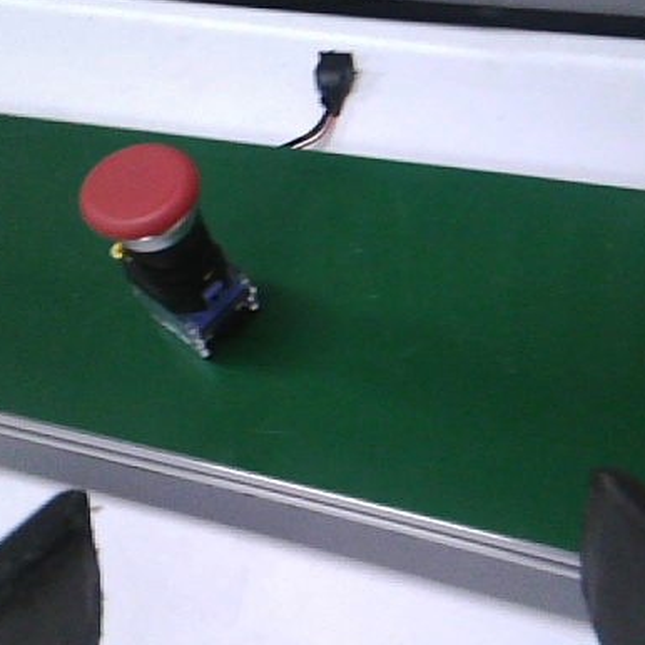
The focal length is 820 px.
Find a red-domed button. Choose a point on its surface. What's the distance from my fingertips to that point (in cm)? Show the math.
Where the fingertips would meet: at (351, 544), depth ≈ 11.7 cm
Red-domed button: at (141, 191), depth ≈ 23.7 cm
Forward = object depth - fingertip depth = 23.7 - 11.7 = 12.0 cm
Right of the fingertips ≈ -5.7 cm
Down from the fingertips ≈ -6.8 cm
Straight-line distance = √(forward² + right² + down²) = √(12.0² + (-5.7)² + (-6.8)²) = 14.9 cm
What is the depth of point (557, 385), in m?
0.278
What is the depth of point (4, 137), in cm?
38.6
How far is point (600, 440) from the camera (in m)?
0.266
